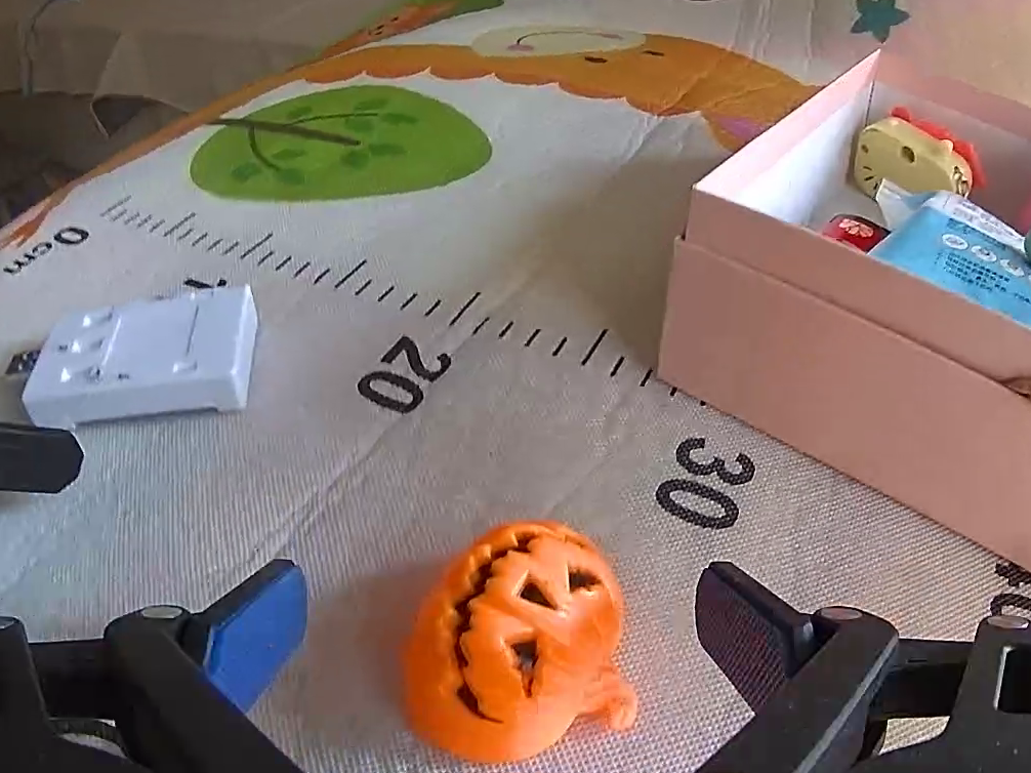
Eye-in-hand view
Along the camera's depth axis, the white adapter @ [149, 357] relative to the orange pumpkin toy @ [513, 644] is farther.
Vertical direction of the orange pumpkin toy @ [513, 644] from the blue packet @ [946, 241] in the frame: down
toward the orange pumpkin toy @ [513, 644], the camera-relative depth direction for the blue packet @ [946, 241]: closer
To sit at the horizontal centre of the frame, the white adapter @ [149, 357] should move right.
